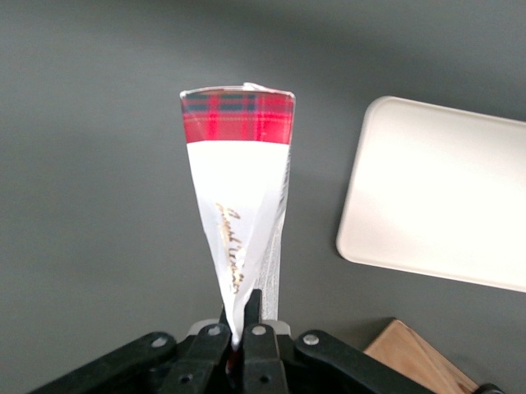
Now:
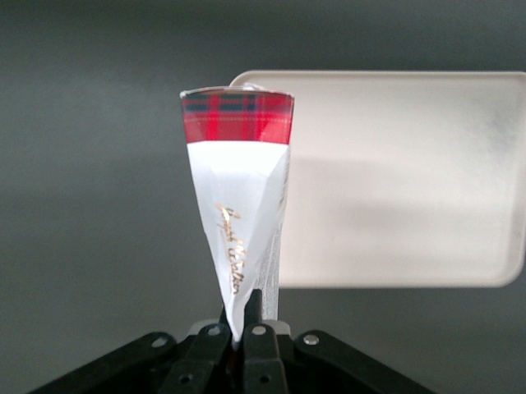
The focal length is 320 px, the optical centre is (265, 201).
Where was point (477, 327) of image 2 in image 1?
[513, 325]
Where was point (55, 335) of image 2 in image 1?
[184, 274]
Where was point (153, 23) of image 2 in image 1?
[326, 45]
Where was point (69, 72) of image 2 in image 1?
[250, 70]
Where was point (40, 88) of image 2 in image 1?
[224, 78]
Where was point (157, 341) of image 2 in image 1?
on the gripper
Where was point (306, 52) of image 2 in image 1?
[438, 91]
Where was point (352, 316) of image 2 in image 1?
[420, 299]
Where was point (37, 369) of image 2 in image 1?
[163, 298]
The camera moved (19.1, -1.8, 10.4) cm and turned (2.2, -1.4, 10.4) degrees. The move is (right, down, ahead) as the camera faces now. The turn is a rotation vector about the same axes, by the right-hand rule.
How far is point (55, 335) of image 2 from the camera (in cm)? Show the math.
Same point in image 1: (184, 274)
Lens distortion: small
With the camera's turn undone = (184, 274) rotated by (-2.2, 1.4, -10.4) degrees = (207, 299)
Parallax in x = 207 − 55 = 152 px
Pixels from centre = 207 − 265 = -58 px
Depth = (focal length × move right − pixels from centre × move ahead) / parallax = (320 × 19.1 − (-58) × 10.4) / 152 = (6112 − (-603.2)) / 152 = 6715.2 / 152 = 44.2 cm
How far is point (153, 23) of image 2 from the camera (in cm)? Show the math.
Same point in image 1: (326, 45)
Lens distortion: small
With the camera's turn undone = (326, 45) rotated by (-2.2, 1.4, -10.4) degrees = (305, 50)
Parallax in x = 305 − 153 = 152 px
Pixels from centre = 305 − 265 = 40 px
Depth = (focal length × move right − pixels from centre × move ahead) / parallax = (320 × 19.1 − 40 × 10.4) / 152 = (6112 − 416) / 152 = 5696 / 152 = 37.5 cm
